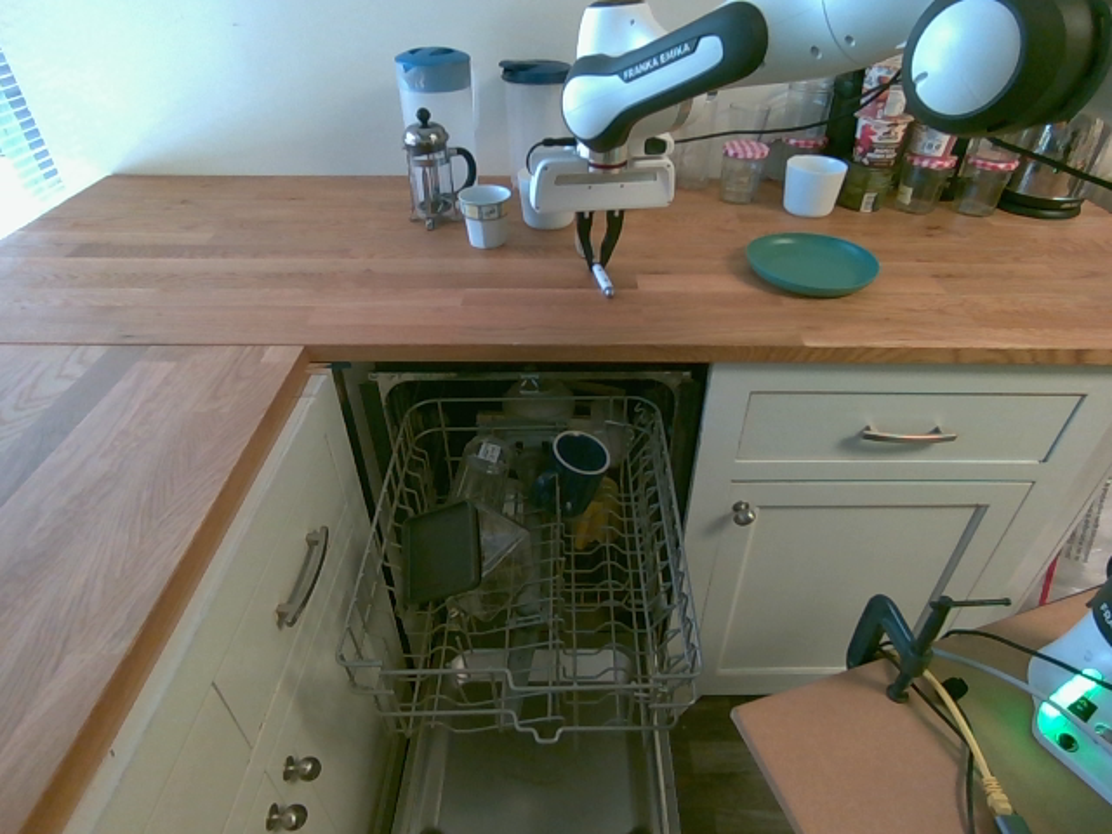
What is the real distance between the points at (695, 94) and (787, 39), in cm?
9.3
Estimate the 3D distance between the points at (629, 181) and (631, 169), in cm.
1.7
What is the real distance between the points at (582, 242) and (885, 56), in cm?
47.6
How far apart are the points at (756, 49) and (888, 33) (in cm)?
10.4
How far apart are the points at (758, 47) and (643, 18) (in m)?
0.235
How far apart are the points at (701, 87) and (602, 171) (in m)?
0.271
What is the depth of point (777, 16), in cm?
58.7
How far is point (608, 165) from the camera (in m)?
0.906
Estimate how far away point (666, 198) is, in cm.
95.6
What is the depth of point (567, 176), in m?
0.915
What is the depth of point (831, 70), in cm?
61.1
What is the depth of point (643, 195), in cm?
94.8
